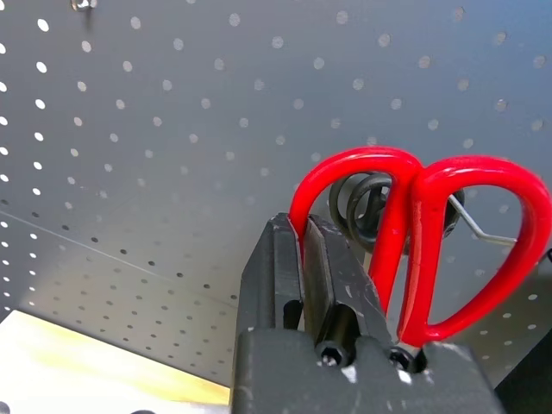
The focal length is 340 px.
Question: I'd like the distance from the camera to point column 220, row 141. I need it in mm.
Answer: 208 mm

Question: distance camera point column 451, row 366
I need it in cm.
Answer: 6.1 cm

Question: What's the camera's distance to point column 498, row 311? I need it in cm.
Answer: 25.9 cm

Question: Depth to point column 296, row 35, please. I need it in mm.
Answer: 171 mm

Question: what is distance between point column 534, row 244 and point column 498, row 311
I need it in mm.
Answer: 199 mm

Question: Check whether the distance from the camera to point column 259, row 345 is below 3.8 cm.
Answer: no

